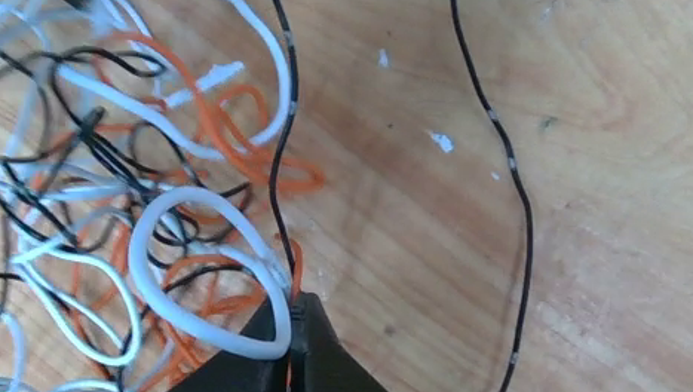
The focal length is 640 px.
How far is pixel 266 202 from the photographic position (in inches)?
6.82

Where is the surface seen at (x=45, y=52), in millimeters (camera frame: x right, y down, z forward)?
(-90, -43, 189)

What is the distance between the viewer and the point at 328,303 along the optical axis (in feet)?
0.56

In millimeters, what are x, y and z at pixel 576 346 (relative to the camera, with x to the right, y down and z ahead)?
(57, 37, 158)

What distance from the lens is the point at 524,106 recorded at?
6.31 inches

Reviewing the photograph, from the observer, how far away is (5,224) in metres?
0.19

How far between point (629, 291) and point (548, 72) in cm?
5.7

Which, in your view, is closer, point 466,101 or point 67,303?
point 466,101

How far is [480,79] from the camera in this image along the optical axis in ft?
0.53

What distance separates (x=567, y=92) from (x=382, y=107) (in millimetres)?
45

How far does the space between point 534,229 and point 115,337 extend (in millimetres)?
122

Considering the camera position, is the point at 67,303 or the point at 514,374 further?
the point at 67,303

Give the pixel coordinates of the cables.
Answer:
(98, 199)

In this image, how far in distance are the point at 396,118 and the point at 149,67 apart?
7.2cm

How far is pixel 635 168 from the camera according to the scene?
6.10 inches

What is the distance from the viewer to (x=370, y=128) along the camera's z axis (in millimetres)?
168

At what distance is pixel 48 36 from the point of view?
0.19m

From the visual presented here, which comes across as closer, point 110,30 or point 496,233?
point 496,233
